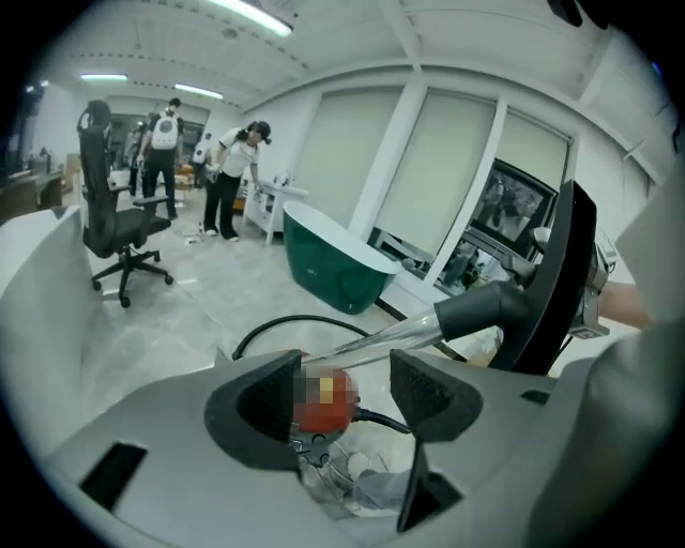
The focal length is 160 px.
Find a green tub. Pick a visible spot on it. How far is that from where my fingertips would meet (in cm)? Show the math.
Where the fingertips would meet: pixel (356, 345), depth ≈ 11.0 cm
Green tub: pixel (332, 263), depth ≈ 124.5 cm
Forward = object depth − fingertip depth = 124.5 − 11.0 = 113.5 cm
Right of the fingertips ≈ -10.7 cm
Down from the fingertips ≈ -10.7 cm
Total distance = √(forward² + right² + down²) = √(113.5² + (-10.7)² + (-10.7)²) = 114.5 cm
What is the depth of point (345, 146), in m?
1.829
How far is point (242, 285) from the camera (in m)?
1.196
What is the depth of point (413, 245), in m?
1.608
